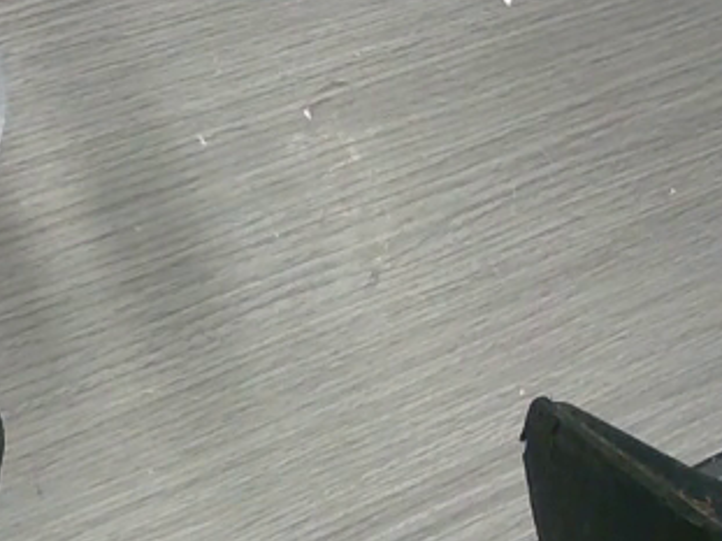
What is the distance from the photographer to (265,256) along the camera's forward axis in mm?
283

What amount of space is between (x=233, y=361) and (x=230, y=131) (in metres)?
0.071

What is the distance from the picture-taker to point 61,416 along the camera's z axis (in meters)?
0.262

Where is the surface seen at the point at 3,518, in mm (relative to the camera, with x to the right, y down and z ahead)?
(-106, 73, 258)

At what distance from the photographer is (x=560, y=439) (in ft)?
0.440

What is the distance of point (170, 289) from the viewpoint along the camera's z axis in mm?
272

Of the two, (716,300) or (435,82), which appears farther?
(716,300)

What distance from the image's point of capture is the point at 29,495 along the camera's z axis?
26.1 centimetres

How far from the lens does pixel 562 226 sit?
1.071ft

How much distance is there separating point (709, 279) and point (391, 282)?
133 mm

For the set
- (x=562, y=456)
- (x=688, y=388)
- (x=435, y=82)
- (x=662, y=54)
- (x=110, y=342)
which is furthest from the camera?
(x=688, y=388)

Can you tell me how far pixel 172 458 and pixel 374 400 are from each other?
7.0cm

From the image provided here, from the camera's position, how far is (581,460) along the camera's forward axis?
0.125 meters

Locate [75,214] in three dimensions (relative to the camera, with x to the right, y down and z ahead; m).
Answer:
(-0.083, -0.016, 0.258)

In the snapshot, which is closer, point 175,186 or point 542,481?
point 542,481

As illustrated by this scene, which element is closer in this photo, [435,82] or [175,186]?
[175,186]

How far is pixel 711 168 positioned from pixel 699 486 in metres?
0.269

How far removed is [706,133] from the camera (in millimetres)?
347

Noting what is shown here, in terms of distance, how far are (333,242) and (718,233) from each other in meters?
0.156

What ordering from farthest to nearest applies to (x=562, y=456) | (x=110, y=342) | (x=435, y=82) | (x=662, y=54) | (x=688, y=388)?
(x=688, y=388) > (x=662, y=54) > (x=435, y=82) > (x=110, y=342) > (x=562, y=456)

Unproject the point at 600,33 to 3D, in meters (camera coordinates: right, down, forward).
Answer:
(0.081, -0.081, 0.324)

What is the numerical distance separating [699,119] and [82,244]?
0.226 m

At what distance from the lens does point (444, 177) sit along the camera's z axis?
0.305 m
